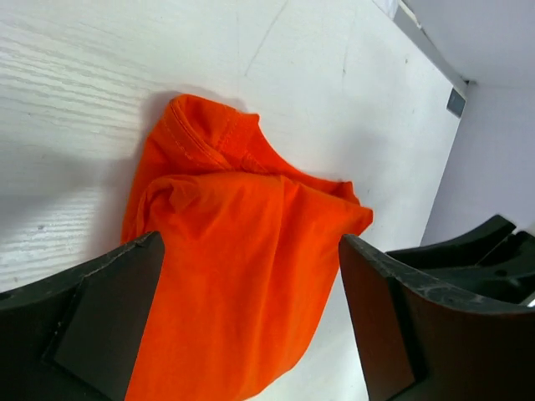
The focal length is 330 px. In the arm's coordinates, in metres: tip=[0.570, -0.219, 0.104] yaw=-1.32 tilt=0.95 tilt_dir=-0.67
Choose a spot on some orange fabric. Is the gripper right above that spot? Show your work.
Orange fabric: pixel (252, 227)
Where the gripper would land: (188, 213)
Error right in the picture ≈ 0.046 m
Error up in the picture ≈ -0.023 m
Picture right, in the arm's axes = (cos(yaw), sin(yaw)) = (cos(-1.32), sin(-1.32)) = (0.248, -0.969)
Picture up, in the arm's axes = (-sin(yaw), cos(yaw)) = (0.969, 0.248)
Move = error right * picture right + error up * picture up = 0.046 * (0.248, -0.969) + (-0.023) * (0.969, 0.248) = (-0.011, -0.050) m
Target = tip + move = (0.570, -0.219) + (-0.011, -0.050) = (0.559, -0.269) m
Distance to move = sqrt((-0.011)^2 + (-0.050)^2) = 0.051 m
Lined up (within 0.02 m)? 0.051 >= 0.02, so no
